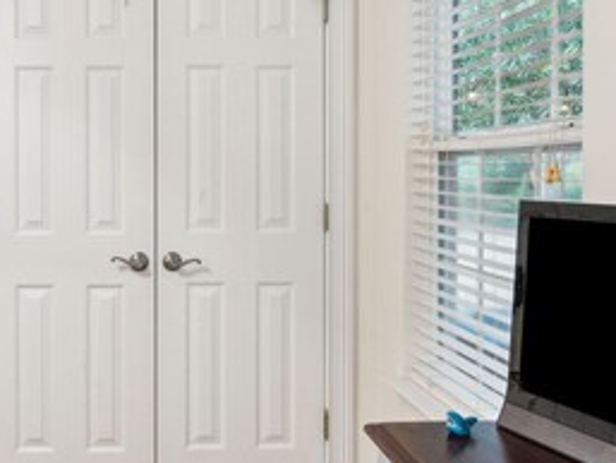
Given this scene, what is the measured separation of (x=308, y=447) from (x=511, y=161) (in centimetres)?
135

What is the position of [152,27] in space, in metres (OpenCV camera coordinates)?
(-0.56, -0.74, 2.51)

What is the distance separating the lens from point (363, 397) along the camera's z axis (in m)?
2.82

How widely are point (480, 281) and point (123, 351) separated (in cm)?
126

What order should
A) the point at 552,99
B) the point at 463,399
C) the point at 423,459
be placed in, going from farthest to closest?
the point at 463,399 > the point at 552,99 > the point at 423,459

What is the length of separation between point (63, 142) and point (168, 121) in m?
0.39

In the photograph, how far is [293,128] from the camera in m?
2.67

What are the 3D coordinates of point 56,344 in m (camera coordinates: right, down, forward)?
(-0.92, 0.41, 2.55)

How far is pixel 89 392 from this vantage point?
2.60 metres

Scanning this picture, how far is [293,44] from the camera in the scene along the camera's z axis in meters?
2.64

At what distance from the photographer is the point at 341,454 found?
9.22ft

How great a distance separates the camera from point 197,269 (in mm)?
2643

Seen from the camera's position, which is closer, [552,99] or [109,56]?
[552,99]

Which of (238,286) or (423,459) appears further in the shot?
(238,286)

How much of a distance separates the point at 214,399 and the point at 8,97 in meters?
1.34

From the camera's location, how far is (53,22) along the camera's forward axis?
243 cm

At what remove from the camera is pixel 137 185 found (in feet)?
8.38

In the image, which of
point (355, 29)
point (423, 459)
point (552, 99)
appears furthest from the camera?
point (355, 29)

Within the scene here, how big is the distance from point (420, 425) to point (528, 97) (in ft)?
2.91

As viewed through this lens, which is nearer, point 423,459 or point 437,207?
point 423,459

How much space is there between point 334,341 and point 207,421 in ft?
1.80

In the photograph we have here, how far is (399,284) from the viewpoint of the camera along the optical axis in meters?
2.64

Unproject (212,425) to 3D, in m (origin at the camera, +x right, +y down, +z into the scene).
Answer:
(-0.37, 0.71, 2.71)
